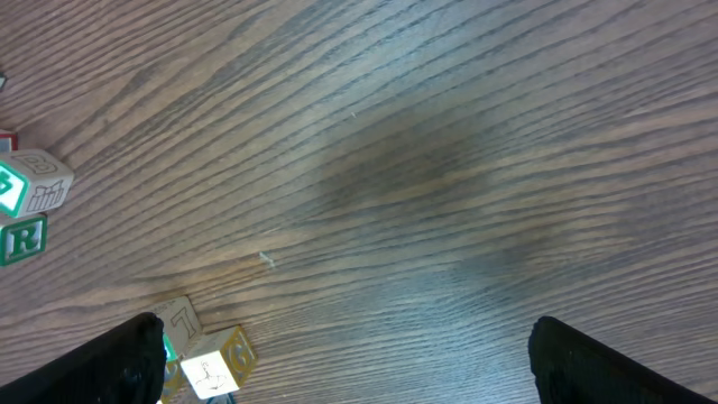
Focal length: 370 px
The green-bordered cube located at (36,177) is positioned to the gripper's left.
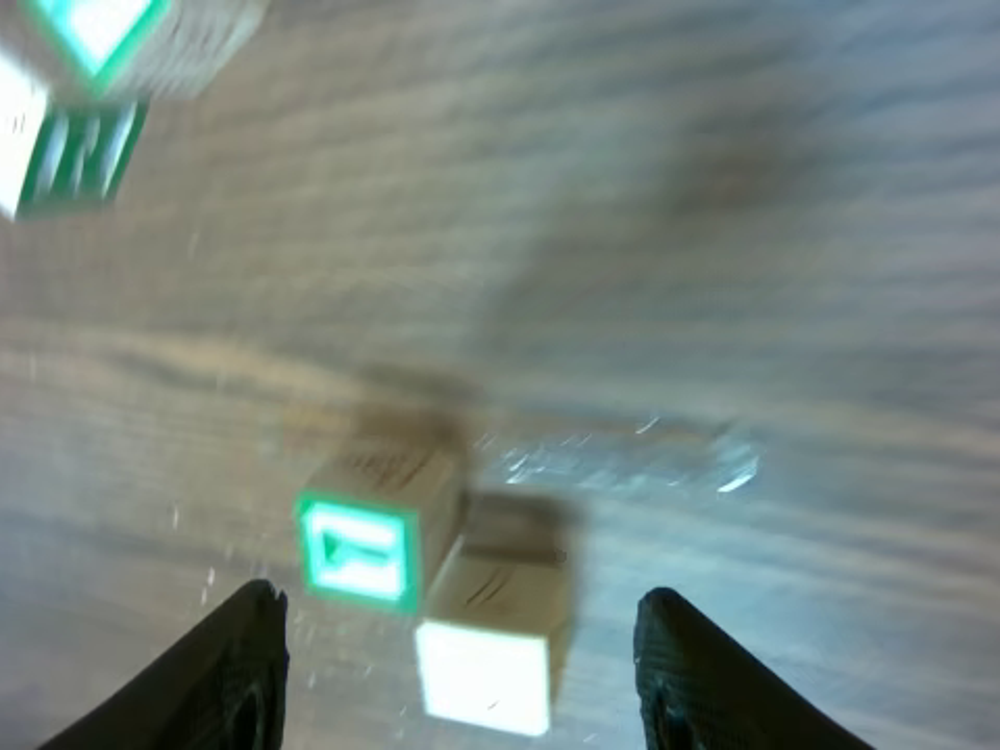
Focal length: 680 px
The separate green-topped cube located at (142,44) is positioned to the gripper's left.
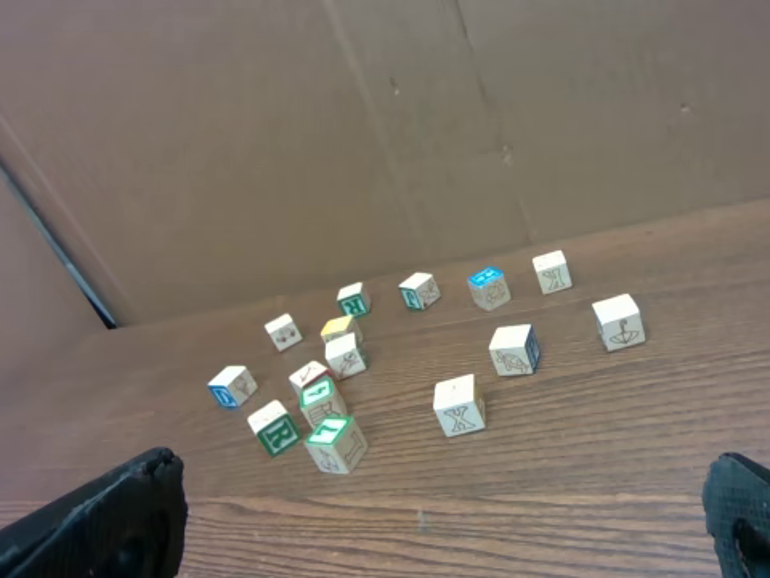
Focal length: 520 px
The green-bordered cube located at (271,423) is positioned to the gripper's left.
